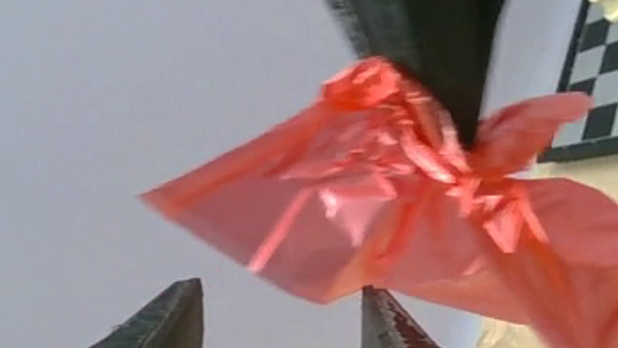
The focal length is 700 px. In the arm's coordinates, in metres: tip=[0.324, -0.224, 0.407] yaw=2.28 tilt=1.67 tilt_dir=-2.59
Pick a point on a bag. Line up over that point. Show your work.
Bag: pixel (415, 217)
Going straight down, the gripper lands at: (279, 302)
Gap right in the image ≈ 0.028 m
Gap up in the image ≈ 0.010 m
Image right, in the arm's axes = (cos(yaw), sin(yaw)) = (cos(2.28), sin(2.28)) = (-0.651, 0.759)
Image up, in the arm's axes = (-sin(yaw), cos(yaw)) = (-0.759, -0.651)
Move = gap right × image right + gap up × image up = 0.028 × (-0.651, 0.759) + 0.010 × (-0.759, -0.651) = (-0.026, 0.015) m
Goal = tip + move = (0.324, -0.224) + (-0.026, 0.015) = (0.298, -0.209) m
Length of the move = √((-0.026)² + 0.015²) = 0.030 m
Lined up before the move (within 0.02 m)? 0.030 ≥ 0.02, so no
